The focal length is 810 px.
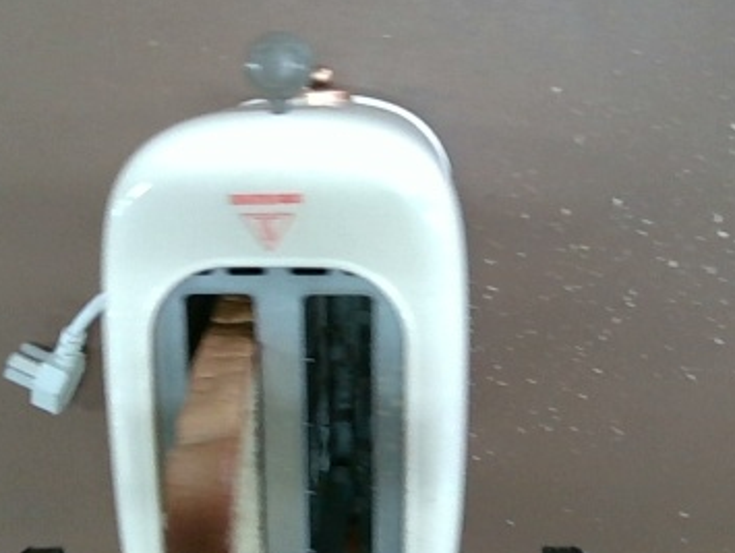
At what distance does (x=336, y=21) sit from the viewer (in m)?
0.404

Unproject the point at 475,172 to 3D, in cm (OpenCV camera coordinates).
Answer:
(5.6, -5.4, 42.0)

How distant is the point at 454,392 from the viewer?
28.2 centimetres

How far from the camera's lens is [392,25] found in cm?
40.4

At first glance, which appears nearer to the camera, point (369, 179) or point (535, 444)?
point (369, 179)

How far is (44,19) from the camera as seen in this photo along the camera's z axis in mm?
408

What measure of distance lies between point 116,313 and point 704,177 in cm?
30.4

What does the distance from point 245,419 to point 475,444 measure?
0.774 ft

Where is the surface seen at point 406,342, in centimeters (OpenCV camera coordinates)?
(1.3, 2.2, 27.3)

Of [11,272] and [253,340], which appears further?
[11,272]

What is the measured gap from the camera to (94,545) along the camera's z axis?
0.479m

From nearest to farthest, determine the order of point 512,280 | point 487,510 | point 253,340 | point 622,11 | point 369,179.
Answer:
point 369,179, point 253,340, point 622,11, point 512,280, point 487,510

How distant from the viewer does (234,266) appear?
0.898 feet

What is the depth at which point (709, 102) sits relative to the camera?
1.337 ft

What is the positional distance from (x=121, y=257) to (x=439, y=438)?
4.97 inches

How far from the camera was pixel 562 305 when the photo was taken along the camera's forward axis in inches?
17.14

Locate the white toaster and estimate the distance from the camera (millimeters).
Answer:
(154,293), 272 millimeters

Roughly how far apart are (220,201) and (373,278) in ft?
0.185
